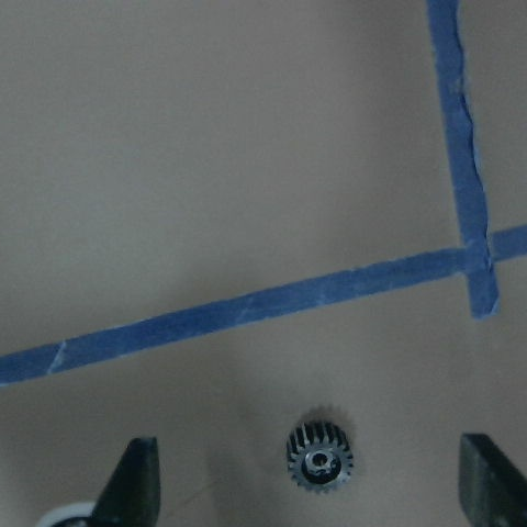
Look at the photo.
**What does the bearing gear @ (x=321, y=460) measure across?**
2.2 centimeters

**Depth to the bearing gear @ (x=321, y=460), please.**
17.5 centimeters

